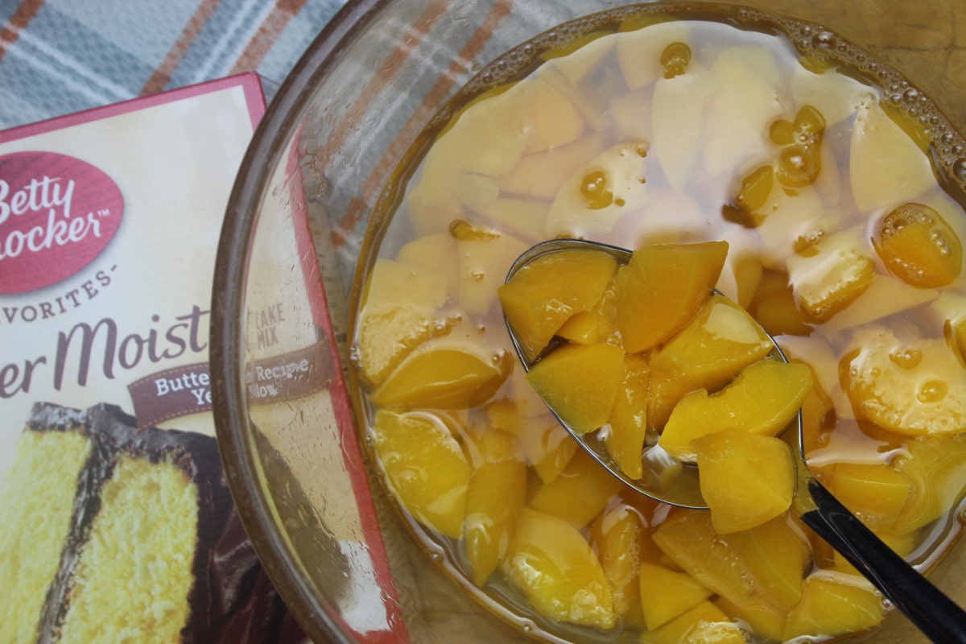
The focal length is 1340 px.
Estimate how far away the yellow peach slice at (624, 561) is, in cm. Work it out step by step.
Opposite edges: (616, 497), (639, 628)
Physical size ≈ 3.0 cm
Apparent size = √((639 − 616)² + (628 − 497)²) = 133 px
Distance = focal length × physical size ÷ apparent size = 1340 × 3.0 ÷ 133 = 30.2 cm
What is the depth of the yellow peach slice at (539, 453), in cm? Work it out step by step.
Opposite edges: (489, 404), (558, 476)
Physical size ≈ 2.3 cm
Apparent size = √((558 − 489)² + (476 − 404)²) = 100 px
Distance = focal length × physical size ÷ apparent size = 1340 × 2.3 ÷ 100 = 30.8 cm
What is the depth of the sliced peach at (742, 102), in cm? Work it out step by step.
Opposite edges: (744, 45), (730, 171)
Physical size ≈ 2.9 cm
Apparent size = √((744 − 730)² + (171 − 45)²) = 127 px
Distance = focal length × physical size ÷ apparent size = 1340 × 2.9 ÷ 127 = 30.6 cm
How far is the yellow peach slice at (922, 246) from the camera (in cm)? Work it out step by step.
Opposite edges: (873, 245), (961, 245)
Physical size ≈ 2.0 cm
Apparent size = 961 − 873 = 88 px
Distance = focal length × physical size ÷ apparent size = 1340 × 2.0 ÷ 88 = 30.5 cm
